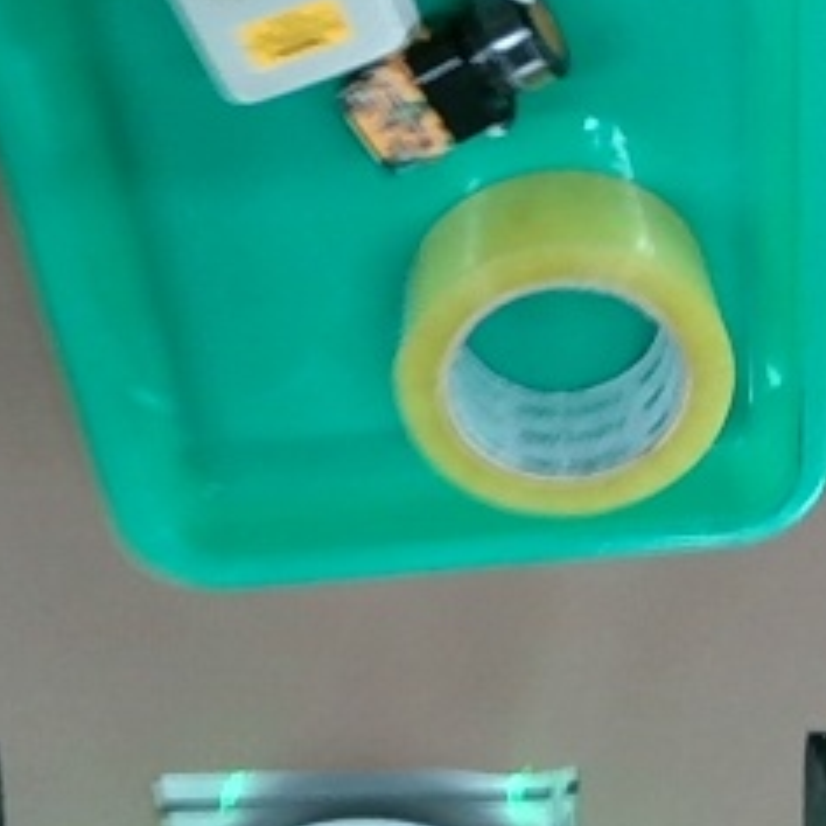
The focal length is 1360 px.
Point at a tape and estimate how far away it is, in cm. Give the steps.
Location: (614, 442)
Endpoints: (565, 173), (565, 512)
Apparent size = 512 - 173 = 339 px
Actual size: about 11.9 cm
Depth = focal length * actual size / apparent size = 1360 * 11.9 / 339 = 47.7 cm
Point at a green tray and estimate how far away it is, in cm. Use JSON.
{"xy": [218, 250], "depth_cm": 47.2}
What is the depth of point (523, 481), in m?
0.467
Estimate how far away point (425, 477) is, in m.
0.521
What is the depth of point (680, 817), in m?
0.638
